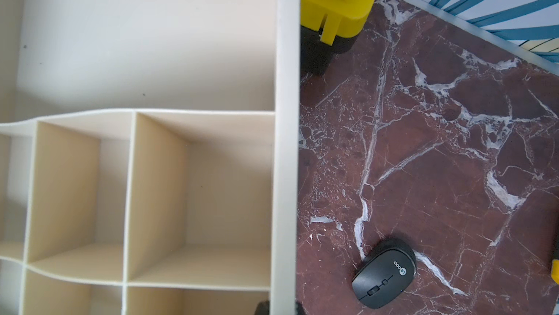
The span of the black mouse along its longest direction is 0.099 meters.
